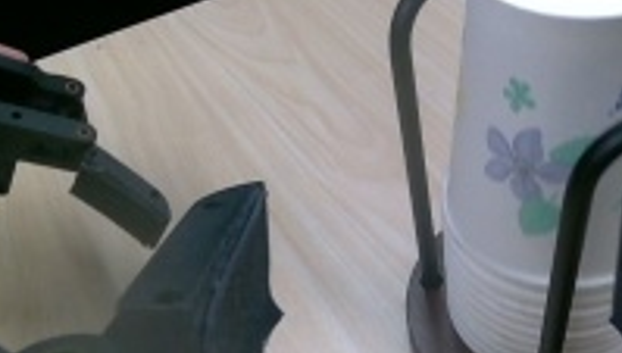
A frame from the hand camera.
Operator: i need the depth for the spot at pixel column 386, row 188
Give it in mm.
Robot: 314
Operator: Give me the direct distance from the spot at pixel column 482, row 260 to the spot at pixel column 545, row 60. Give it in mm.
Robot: 70
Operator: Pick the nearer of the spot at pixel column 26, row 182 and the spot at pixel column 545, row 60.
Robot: spot at pixel column 545, row 60
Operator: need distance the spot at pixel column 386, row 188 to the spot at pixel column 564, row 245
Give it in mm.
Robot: 164
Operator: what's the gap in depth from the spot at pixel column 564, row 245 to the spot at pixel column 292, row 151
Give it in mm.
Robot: 194
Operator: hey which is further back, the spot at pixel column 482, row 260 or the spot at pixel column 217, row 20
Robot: spot at pixel column 217, row 20
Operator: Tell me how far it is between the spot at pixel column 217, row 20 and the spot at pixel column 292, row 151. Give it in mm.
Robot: 155
